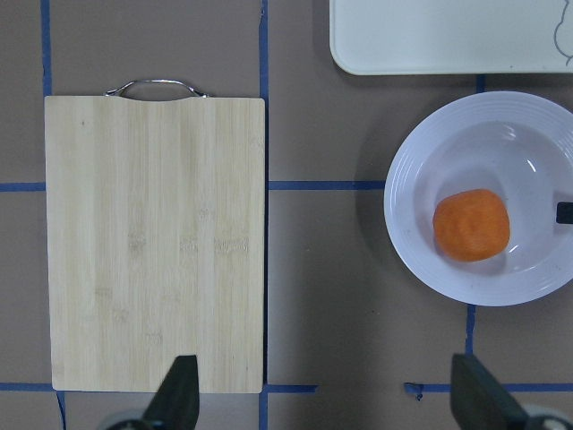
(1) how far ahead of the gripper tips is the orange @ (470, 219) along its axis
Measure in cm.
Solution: 26.5cm
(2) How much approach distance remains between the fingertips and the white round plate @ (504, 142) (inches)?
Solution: 11.9in
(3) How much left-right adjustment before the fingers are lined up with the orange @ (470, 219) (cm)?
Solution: right: 17.2cm
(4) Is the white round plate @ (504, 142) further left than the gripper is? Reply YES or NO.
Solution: NO
